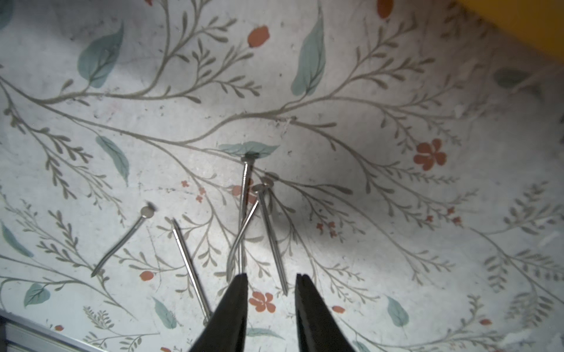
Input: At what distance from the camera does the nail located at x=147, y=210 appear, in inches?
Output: 4
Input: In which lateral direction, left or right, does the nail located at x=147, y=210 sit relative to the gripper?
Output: left
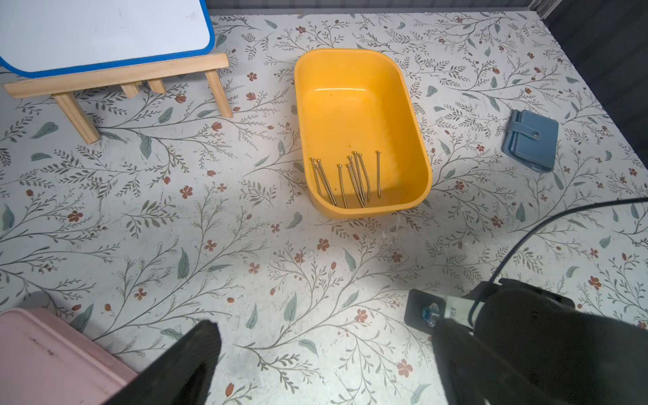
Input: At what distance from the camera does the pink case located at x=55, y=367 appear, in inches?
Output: 8
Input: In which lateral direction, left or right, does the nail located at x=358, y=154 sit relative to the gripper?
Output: right
